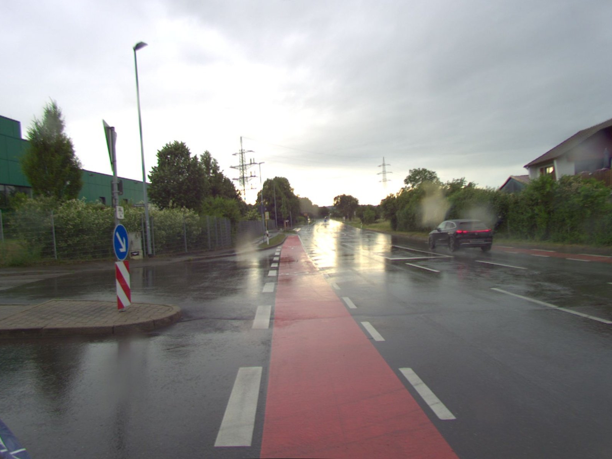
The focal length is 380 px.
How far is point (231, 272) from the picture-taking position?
31.0 m

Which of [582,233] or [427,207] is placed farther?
[427,207]

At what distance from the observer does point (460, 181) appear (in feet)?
258

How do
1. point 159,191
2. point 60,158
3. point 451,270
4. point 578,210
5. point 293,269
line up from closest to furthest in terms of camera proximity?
1. point 451,270
2. point 293,269
3. point 60,158
4. point 578,210
5. point 159,191

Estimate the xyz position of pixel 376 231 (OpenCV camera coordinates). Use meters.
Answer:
(10.02, 0.34, 55.30)

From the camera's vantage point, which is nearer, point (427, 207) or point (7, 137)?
point (7, 137)

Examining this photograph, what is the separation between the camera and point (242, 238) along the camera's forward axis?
3694cm

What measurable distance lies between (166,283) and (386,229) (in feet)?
135

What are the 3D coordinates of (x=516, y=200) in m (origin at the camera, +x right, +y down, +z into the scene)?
(13.04, -1.75, 24.31)

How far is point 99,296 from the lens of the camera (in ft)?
56.7

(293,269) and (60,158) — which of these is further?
(60,158)

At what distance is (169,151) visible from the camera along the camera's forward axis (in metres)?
26.5

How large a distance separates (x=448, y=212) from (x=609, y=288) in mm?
14386

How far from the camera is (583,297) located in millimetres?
18953

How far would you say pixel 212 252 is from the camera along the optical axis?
23.6 m

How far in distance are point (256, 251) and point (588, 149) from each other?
2649 centimetres

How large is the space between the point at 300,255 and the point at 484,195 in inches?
572

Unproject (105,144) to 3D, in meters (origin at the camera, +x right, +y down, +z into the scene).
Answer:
(-3.17, -1.30, 5.88)

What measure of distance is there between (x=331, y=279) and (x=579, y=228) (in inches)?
603

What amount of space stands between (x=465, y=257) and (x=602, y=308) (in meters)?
7.14

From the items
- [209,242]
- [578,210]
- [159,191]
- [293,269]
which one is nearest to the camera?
[293,269]

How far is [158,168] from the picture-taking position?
27603 mm

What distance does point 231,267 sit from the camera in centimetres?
3101
